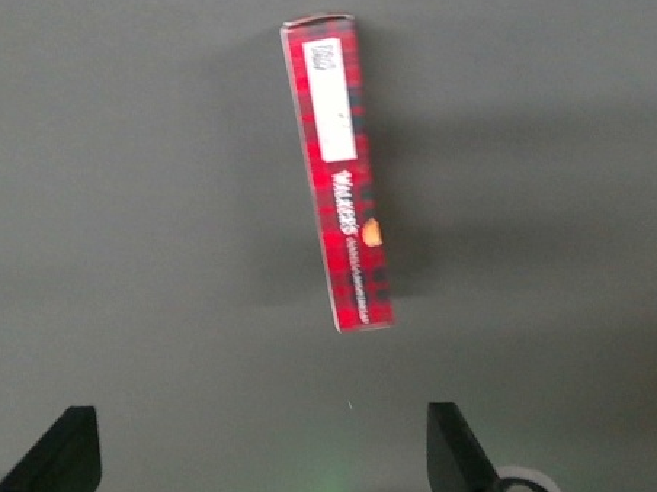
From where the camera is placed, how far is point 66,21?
41.5 centimetres

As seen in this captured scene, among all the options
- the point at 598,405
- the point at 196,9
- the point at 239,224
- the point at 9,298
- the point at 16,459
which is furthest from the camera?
the point at 16,459

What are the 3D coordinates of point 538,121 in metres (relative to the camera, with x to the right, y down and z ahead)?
(0.163, -0.098, 0.442)

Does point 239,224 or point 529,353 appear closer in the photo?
point 239,224

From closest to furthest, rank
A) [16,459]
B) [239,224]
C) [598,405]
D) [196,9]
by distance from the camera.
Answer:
[196,9] → [239,224] → [598,405] → [16,459]

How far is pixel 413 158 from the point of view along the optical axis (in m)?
0.457

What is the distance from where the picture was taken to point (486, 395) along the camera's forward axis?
1.831 feet

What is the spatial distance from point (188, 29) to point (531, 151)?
0.932ft

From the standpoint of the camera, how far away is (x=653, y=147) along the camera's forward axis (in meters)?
0.450

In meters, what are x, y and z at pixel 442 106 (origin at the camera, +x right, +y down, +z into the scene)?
(0.088, -0.109, 0.439)

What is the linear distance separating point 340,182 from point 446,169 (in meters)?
0.129

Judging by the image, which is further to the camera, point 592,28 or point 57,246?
point 57,246

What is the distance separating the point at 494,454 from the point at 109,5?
1.799 ft

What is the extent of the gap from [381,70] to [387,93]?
0.060 ft

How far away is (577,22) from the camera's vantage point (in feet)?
1.349

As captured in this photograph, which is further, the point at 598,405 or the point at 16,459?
the point at 16,459

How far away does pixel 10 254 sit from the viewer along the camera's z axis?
50.3 centimetres

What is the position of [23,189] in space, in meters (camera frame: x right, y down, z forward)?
(-0.265, -0.049, 0.475)

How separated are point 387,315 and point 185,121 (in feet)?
0.727

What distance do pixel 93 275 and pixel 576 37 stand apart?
1.467 ft

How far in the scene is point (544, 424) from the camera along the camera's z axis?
572 mm

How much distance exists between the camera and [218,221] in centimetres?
48.5

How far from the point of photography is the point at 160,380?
56.1 cm
